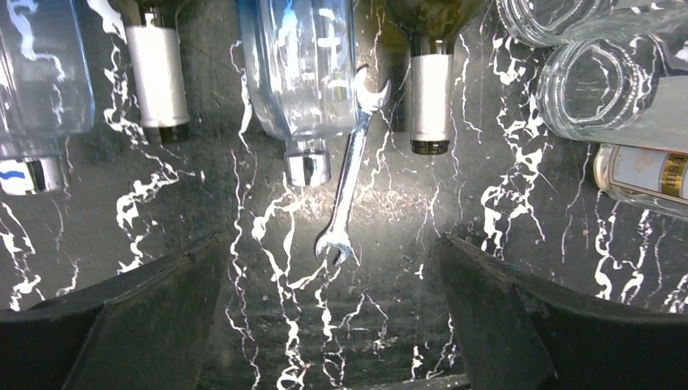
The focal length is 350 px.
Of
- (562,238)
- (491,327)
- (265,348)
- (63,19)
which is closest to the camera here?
(491,327)

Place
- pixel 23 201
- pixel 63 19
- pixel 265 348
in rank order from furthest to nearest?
pixel 265 348 → pixel 23 201 → pixel 63 19

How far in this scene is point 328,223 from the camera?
31.2 cm

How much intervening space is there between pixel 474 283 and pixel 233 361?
29.7cm

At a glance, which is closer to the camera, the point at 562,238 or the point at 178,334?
the point at 178,334

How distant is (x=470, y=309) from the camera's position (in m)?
0.11

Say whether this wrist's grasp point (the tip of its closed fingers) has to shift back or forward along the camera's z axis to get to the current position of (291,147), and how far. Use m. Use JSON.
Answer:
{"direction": "forward", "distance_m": 0.087}

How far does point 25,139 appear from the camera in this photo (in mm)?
202

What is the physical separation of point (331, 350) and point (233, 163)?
207mm

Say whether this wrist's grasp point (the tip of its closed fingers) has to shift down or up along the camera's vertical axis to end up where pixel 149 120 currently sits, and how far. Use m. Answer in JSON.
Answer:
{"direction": "up", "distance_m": 0.066}

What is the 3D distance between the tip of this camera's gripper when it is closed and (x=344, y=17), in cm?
14.0

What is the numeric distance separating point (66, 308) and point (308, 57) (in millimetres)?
175

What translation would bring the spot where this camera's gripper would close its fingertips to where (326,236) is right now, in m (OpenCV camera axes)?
(-0.008, 0.016, 0.165)

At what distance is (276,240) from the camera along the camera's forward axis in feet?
1.02

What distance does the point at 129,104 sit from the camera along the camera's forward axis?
0.859 feet

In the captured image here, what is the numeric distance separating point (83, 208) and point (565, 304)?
0.32 meters

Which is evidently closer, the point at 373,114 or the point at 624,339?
the point at 624,339

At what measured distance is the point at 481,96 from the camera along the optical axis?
0.31 meters

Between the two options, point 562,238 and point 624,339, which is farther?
point 562,238

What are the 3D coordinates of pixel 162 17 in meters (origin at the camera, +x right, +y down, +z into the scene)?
(-0.102, -0.106, 0.203)

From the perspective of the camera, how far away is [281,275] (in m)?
0.32

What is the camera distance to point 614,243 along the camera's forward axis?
373 mm

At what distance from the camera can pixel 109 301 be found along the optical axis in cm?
7.6

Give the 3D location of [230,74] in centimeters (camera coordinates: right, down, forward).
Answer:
(-8.2, -9.5, 26.8)

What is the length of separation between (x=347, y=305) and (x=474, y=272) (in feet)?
0.81

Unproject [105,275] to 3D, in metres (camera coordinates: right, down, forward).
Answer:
(-0.196, 0.065, 0.293)

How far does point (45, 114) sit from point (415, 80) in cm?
23.5
